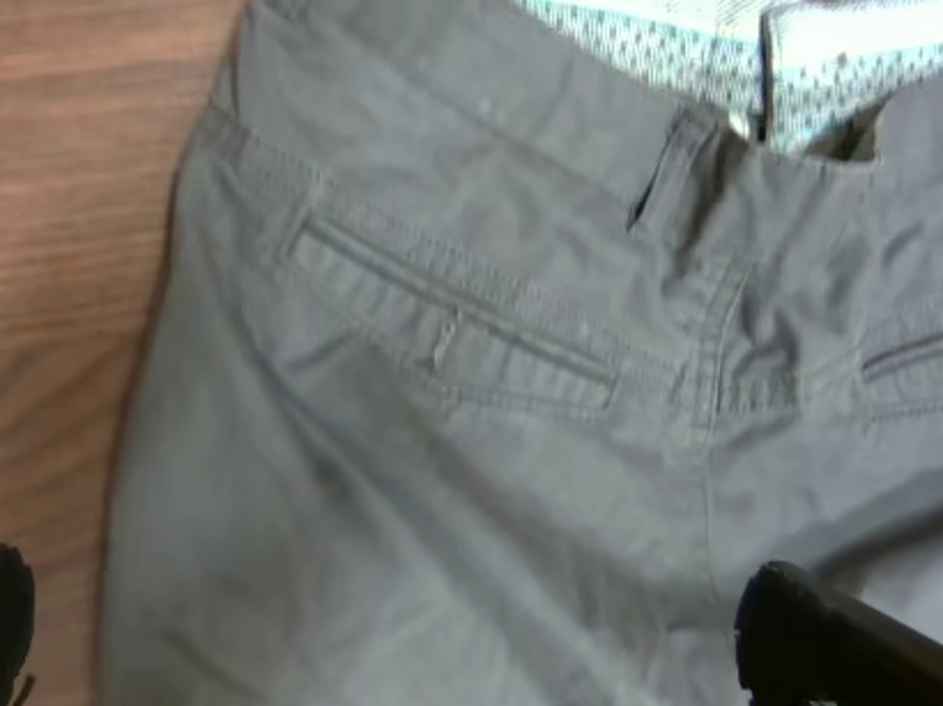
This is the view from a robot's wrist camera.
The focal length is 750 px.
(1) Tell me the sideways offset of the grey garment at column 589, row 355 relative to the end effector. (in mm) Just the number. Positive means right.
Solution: +75
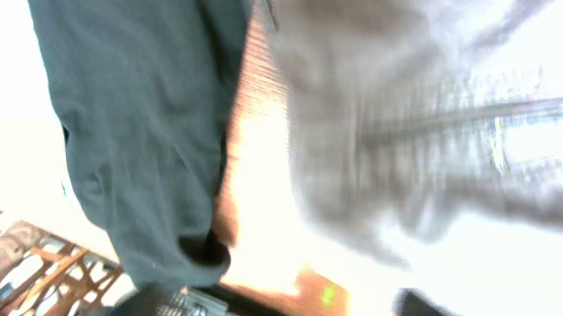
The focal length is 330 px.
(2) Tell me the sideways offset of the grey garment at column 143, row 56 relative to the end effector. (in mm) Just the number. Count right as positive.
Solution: -78
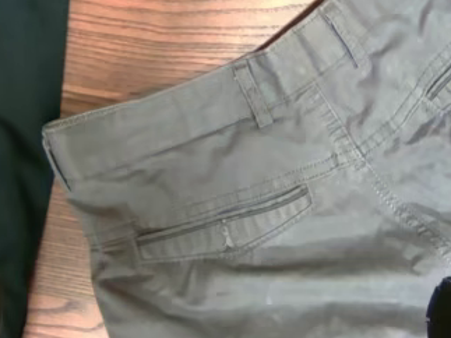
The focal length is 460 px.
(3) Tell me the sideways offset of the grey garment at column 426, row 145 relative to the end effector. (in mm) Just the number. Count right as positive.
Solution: +152
